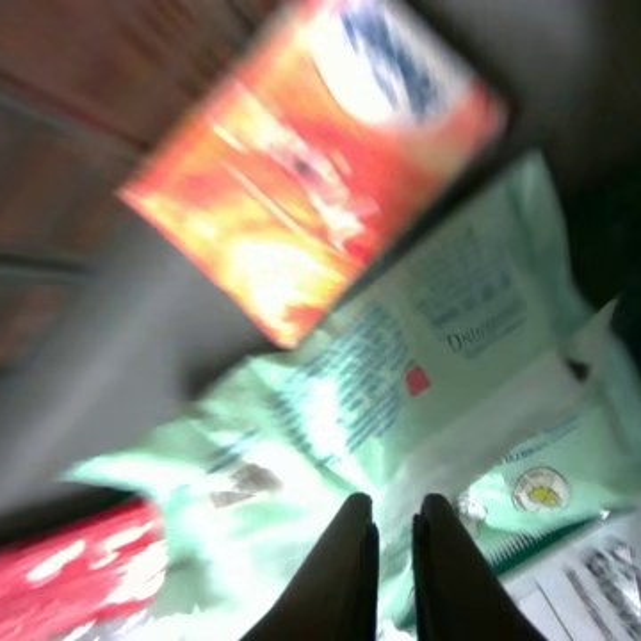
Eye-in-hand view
Compared with the fingertips, the mint-green packet sits off to the side by 9 mm to the right.
Along the tool axis, the mint-green packet sits beyond the tool tip by 42 mm.
In the eye-in-hand camera, the up/down gap between the gripper's aim and the mint-green packet is 2 mm up.
